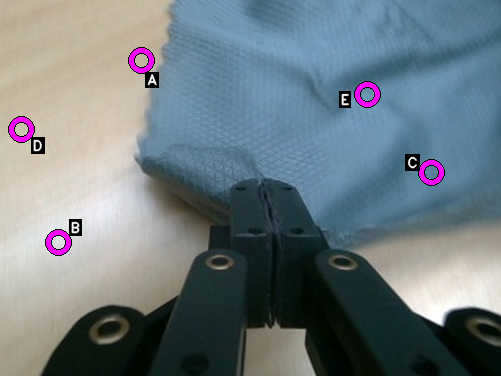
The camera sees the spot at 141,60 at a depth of 15.6 cm.
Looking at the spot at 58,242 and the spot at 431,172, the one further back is the spot at 431,172.
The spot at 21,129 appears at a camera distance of 13.4 cm.
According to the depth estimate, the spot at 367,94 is 15.9 cm from the camera.
